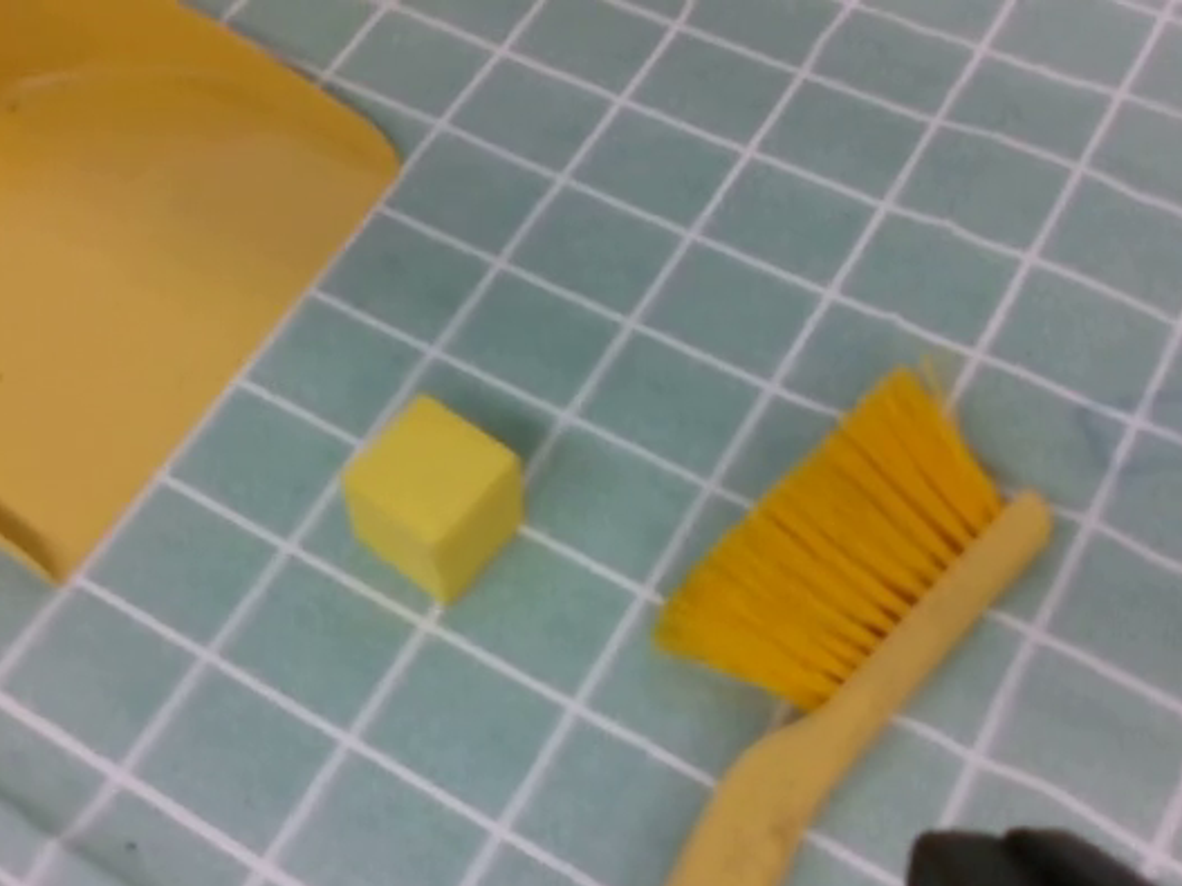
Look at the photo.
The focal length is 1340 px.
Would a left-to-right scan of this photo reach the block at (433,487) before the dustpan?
no
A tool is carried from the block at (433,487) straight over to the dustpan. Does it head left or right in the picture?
left
